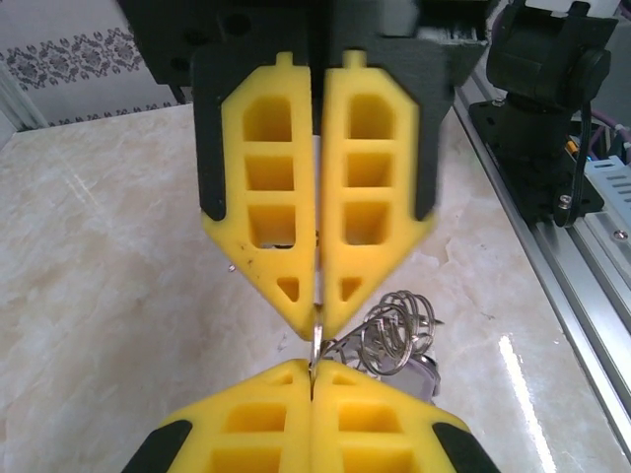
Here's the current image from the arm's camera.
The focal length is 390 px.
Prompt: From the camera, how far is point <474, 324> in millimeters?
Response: 303 millimetres.

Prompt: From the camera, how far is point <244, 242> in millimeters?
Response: 87 millimetres.

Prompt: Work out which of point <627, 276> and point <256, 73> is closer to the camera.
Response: Point <256, 73>.

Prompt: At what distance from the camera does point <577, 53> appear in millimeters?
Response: 300 millimetres.

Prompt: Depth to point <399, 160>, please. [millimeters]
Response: 86 millimetres.

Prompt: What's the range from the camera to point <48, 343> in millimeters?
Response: 359 millimetres.

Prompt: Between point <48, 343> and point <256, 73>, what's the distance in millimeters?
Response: 384 millimetres.

